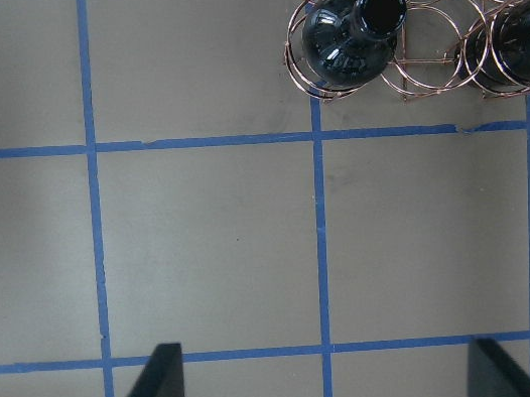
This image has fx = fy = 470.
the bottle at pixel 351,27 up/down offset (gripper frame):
up 0.14 m
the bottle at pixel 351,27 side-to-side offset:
right 0.03 m
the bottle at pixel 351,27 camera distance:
0.29 m
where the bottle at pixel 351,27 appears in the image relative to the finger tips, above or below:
above
